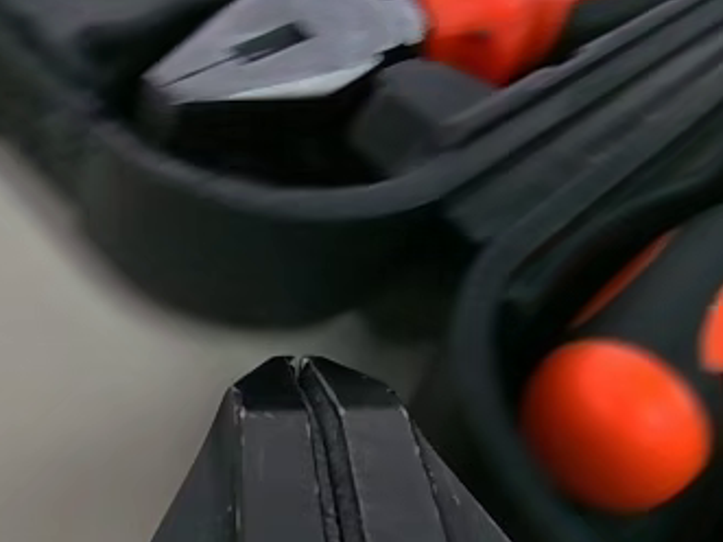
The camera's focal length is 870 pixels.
Is the spot at pixel (595, 228) at a shallower depth than the spot at pixel (361, 540)?
Answer:
nope
Of the spot at pixel (258, 14) and the spot at pixel (542, 66), which sits deeper in the scene?
Answer:
the spot at pixel (542, 66)
In the actual world, the spot at pixel (721, 9) is how far from the spot at pixel (542, 66)?
Answer:
4.8 cm
I need the actual distance from the spot at pixel (38, 136) to the spot at pixel (680, 215), not the on-screen one.
Answer:
9.1 cm
How far is the spot at pixel (258, 14) away from the spot at pixel (595, 228)?
Answer:
5.4 cm
please estimate depth for the spot at pixel (680, 215)
Answer:
13.3 cm
Pick the farther one: the spot at pixel (38, 136) or the spot at pixel (721, 9).
Answer:
the spot at pixel (721, 9)
